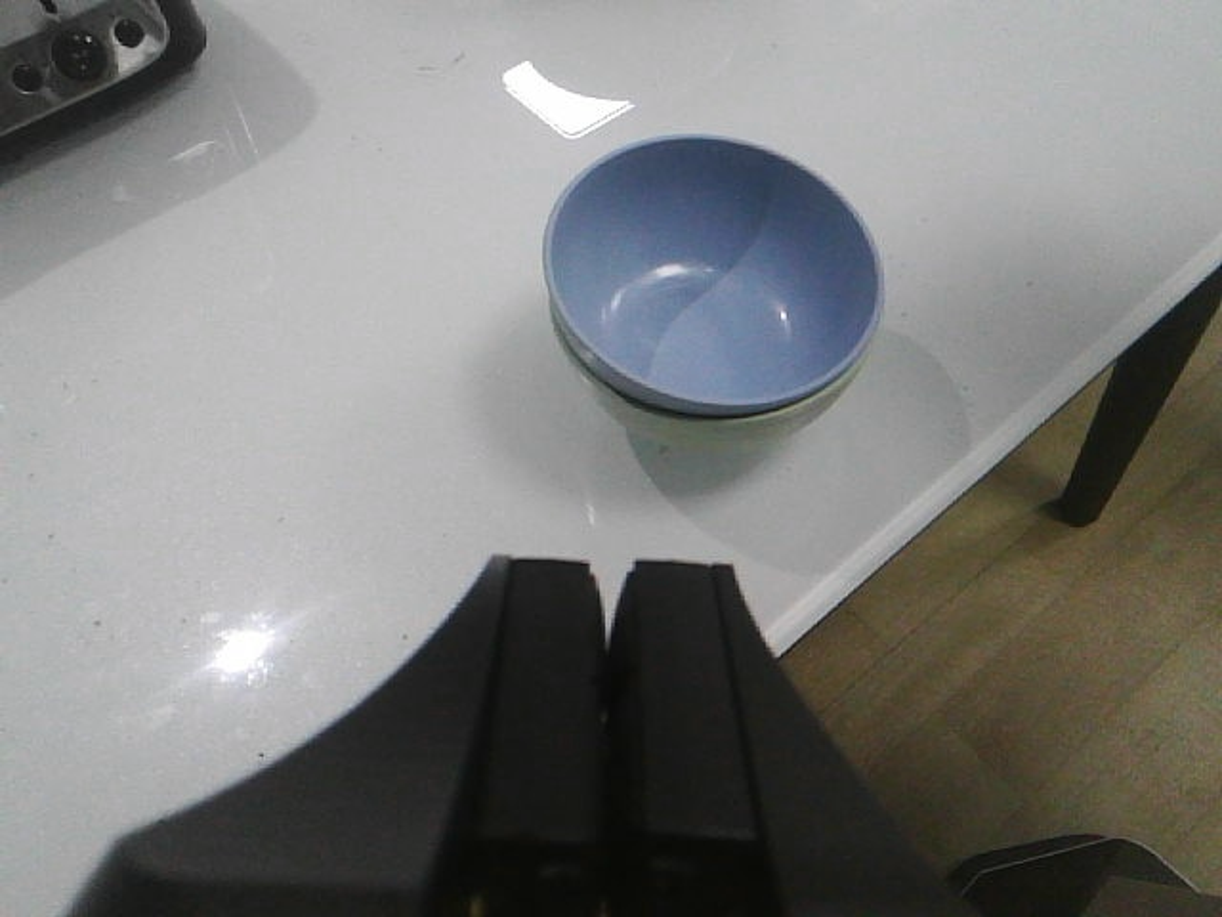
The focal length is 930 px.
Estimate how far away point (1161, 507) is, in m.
1.191
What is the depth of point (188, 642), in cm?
36.5
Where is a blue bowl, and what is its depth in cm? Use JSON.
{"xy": [715, 277], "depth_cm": 42.6}
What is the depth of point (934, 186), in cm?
48.4
